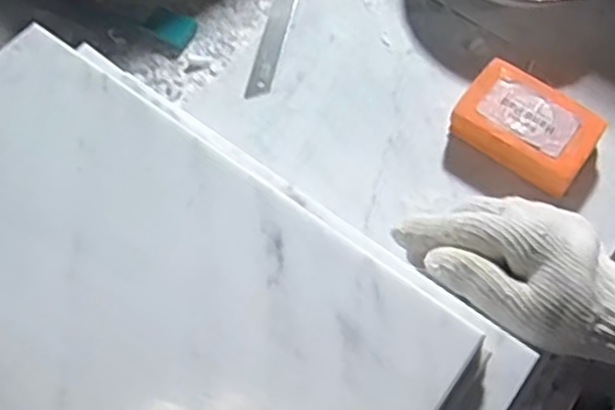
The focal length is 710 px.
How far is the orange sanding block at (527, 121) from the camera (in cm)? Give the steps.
Edge pixels: (466, 89), (586, 166)
True size ≈ 9.9 cm
Apparent size = √((586 - 466)² + (166 - 89)²) = 143 px
Depth = focal length · true size / apparent size = 710 · 9.9 / 143 = 49.2 cm
